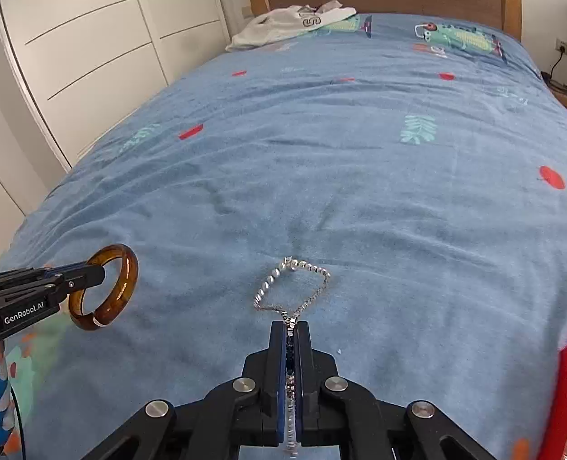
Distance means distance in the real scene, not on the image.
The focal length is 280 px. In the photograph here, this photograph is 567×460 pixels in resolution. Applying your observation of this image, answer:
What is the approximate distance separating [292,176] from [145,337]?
0.21m

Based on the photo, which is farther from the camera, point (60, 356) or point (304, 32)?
point (304, 32)

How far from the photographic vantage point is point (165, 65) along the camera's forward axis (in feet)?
4.03

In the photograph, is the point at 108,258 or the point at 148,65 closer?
the point at 108,258

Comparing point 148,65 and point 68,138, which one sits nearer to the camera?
point 68,138

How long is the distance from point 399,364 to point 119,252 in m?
0.22

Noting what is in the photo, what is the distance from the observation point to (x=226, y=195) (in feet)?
0.95

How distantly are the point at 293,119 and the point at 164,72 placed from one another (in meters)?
1.28

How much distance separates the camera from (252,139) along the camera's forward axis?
0.36 metres

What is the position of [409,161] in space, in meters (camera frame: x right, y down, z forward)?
(0.138, -0.078, 0.278)

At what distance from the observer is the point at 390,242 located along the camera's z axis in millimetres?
206

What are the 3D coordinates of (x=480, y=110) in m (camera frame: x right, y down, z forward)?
(0.341, -0.222, 0.366)

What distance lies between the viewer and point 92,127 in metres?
0.96

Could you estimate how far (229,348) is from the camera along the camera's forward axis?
17.7 centimetres

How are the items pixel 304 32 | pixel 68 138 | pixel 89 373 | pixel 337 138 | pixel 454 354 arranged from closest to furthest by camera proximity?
pixel 454 354
pixel 89 373
pixel 337 138
pixel 68 138
pixel 304 32

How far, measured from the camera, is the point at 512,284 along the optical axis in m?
0.16

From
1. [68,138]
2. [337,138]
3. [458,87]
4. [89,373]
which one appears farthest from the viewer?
[68,138]

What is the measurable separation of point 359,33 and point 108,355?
4.136 ft

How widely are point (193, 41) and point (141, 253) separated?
5.423ft

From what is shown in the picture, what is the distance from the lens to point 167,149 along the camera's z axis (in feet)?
1.33

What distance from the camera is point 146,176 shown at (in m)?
0.36

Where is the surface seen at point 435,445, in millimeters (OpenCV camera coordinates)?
(36, 50, 43)

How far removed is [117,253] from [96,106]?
1.17 m
